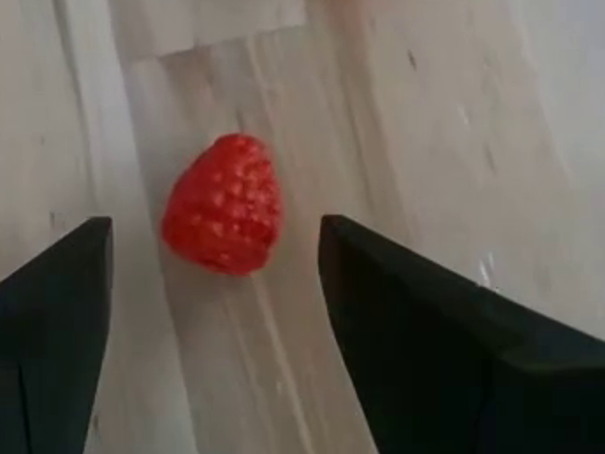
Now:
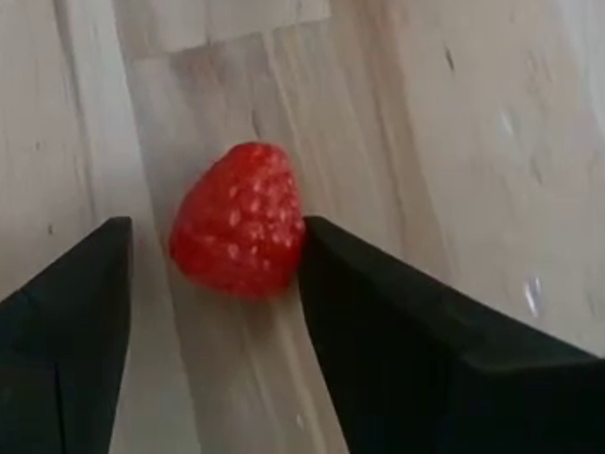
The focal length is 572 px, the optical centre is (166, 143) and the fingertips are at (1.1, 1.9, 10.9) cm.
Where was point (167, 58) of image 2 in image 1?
[160, 60]
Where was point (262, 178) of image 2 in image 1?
[243, 165]
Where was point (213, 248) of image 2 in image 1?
[200, 227]
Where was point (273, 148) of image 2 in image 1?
[254, 139]
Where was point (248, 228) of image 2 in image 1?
[231, 208]
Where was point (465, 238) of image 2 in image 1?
[427, 217]
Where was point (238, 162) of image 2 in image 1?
[222, 152]
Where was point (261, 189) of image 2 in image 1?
[242, 175]
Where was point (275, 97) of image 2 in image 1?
[256, 94]
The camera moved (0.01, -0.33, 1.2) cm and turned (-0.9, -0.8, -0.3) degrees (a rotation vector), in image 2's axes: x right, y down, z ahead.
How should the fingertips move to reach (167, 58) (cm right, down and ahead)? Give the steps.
In image 1: (160, 60)
Lens distortion: small
Without the rotation = (160, 60) rotated by (0.9, 0.8, 0.3) degrees = (168, 51)
Parallax in y = 51 − 58 = -7 px, too small to triangulate
Estimated depth ≈ 11.9 cm
Right of the camera = (x − centre x) × depth ÷ focal length = (167 − 166) × 11.9 ÷ 572 = 0.0 cm
Down from the camera = (y − centre y) × depth ÷ focal length = (58 − 143) × 11.9 ÷ 572 = -1.8 cm
Offset = (right, down, depth) − fingertips = (0.0, -1.8, 11.9) − (1.1, 1.9, 10.9) = (-1.1, -3.7, 1.0) cm
If I closed now, would that point be between the fingertips? no
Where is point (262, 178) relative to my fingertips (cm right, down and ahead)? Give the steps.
In image 1: (243, 165)
Lens distortion: small
Without the rotation = (243, 165) rotated by (0.9, 0.8, 0.3) degrees = (251, 156)
Parallax in y = 156 − 178 = -22 px
Pixels from centre = 156 − 143 = 13 px
Depth = (focal length × move down − pixels from centre × move ahead) ÷ parallax = (572 × (-0.33) − 13 × 1.2) ÷ (-22) = (-188.76 − 15.6) ÷ (-22) = -204.36 ÷ (-22) = 9.3 cm
Right of the camera = (x − centre x) × depth ÷ focal length = (262 − 166) × 9.3 ÷ 572 = 1.6 cm
Down from the camera = (y − centre y) × depth ÷ focal length = (178 − 143) × 9.3 ÷ 572 = 0.6 cm
Offset = (right, down, depth) − fingertips = (1.6, 0.6, 9.3) − (1.1, 1.9, 10.9) = (0.5, -1.3, -1.6) cm
If I closed now, would that point be between the fingertips? maybe
